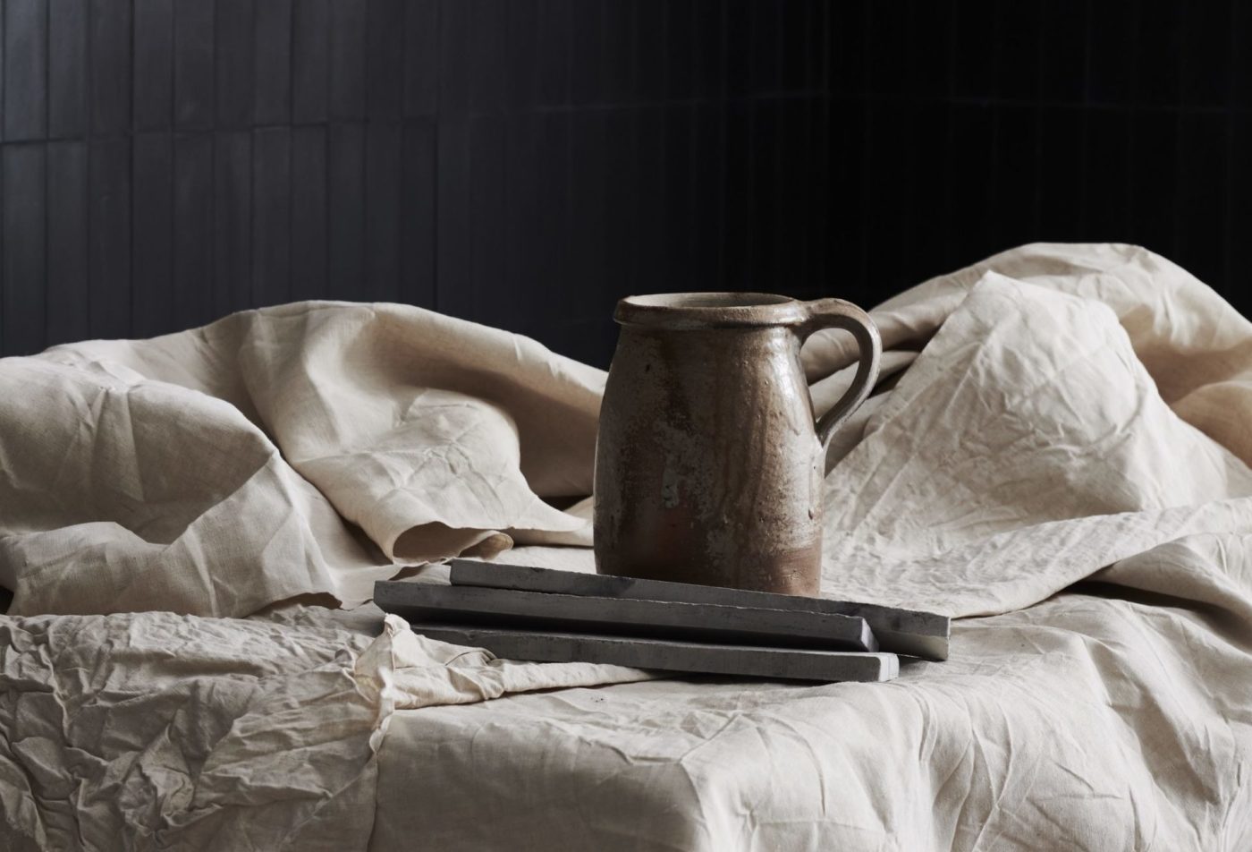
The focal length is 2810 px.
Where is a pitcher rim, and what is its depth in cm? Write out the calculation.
Position in the image: (709, 309)
Endpoints: (613, 310), (804, 309)
Apparent size = √((804 − 613)² + (310 − 309)²) = 191 px
True size ≈ 11.7 cm
Depth = focal length × true size ÷ apparent size = 2810 × 11.7 ÷ 191 = 172.1 cm
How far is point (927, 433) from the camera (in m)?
2.10
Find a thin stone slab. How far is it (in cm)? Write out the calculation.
Position in the image: (622, 617)
Endpoints: (375, 595), (874, 641)
Apparent size = √((874 − 375)² + (641 − 595)²) = 501 px
True size ≈ 29.7 cm
Depth = focal length × true size ÷ apparent size = 2810 × 29.7 ÷ 501 = 166.6 cm
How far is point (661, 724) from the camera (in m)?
1.54
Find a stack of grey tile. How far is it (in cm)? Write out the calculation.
Position in the image: (660, 626)
Endpoints: (375, 600), (945, 645)
Apparent size = √((945 − 375)² + (645 − 600)²) = 572 px
True size ≈ 33.9 cm
Depth = focal length × true size ÷ apparent size = 2810 × 33.9 ÷ 572 = 166.5 cm
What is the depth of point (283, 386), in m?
2.03
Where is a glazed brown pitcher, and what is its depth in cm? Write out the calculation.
Position in the image: (717, 438)
Endpoints: (688, 582), (753, 293)
Apparent size = √((753 − 688)² + (582 − 293)²) = 296 px
True size ≈ 18.1 cm
Depth = focal length × true size ÷ apparent size = 2810 × 18.1 ÷ 296 = 171.8 cm
